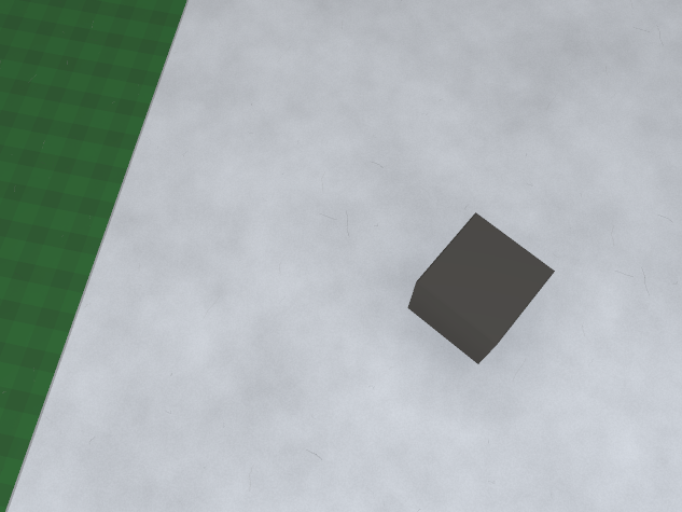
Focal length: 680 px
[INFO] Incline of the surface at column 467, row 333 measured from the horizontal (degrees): 90
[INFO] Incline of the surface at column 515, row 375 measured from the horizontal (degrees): 0
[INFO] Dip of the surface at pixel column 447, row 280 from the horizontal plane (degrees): 0
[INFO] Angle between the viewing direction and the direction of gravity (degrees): 20
